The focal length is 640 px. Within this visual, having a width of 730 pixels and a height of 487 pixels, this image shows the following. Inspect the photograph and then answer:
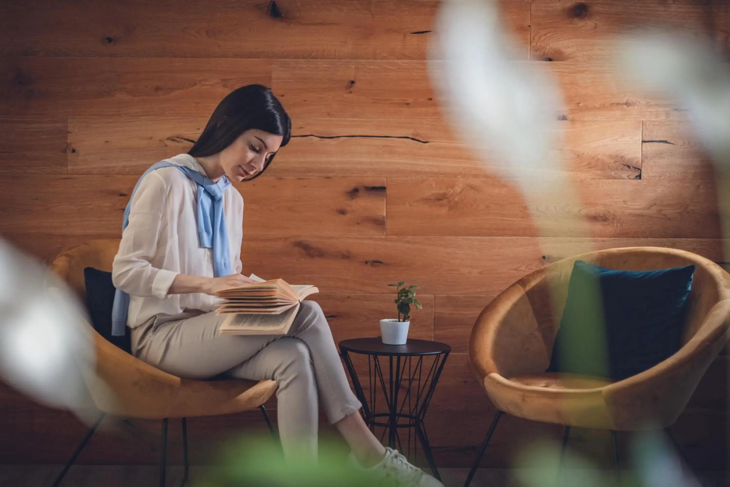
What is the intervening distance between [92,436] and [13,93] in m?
1.31

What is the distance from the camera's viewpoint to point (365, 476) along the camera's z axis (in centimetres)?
174

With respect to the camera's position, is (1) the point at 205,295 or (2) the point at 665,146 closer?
(1) the point at 205,295

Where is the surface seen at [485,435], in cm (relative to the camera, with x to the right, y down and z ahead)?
(46, 73, 244)

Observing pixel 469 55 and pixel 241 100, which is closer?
pixel 241 100

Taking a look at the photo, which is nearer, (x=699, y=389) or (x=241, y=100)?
(x=241, y=100)

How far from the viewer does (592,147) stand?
8.05 feet

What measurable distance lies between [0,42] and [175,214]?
1200 mm

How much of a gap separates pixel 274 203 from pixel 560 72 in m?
1.20

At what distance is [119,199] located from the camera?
2410 millimetres

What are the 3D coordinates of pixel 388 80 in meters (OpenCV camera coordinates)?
(0.09, -0.62, 2.43)

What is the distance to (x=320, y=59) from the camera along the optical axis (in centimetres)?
243

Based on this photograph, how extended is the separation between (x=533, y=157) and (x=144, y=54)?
4.98 feet

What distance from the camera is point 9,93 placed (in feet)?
7.86

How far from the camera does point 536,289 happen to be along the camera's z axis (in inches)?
86.9

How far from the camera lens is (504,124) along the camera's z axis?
245 centimetres

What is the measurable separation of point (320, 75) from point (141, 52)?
672 mm

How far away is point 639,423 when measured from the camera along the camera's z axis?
1.64 m

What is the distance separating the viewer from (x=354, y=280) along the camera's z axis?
2438 mm

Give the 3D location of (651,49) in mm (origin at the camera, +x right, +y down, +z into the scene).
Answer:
(1099, -742, 2465)

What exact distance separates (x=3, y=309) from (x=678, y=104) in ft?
8.53
